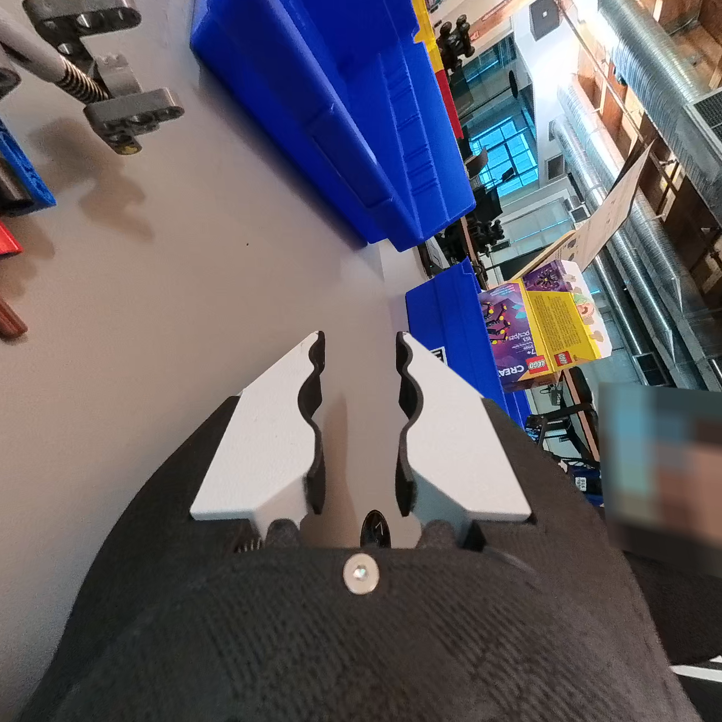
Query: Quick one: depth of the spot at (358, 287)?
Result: Measured from the camera, the spot at (358, 287) is 25.9 centimeters away.
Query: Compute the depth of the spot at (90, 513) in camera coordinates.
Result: The spot at (90, 513) appears at a camera distance of 7.6 centimeters.
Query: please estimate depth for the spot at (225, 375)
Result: The depth of the spot at (225, 375) is 12.1 centimeters.
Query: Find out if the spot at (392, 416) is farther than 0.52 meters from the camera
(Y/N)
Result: N
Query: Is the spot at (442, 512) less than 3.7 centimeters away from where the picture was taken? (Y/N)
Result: N
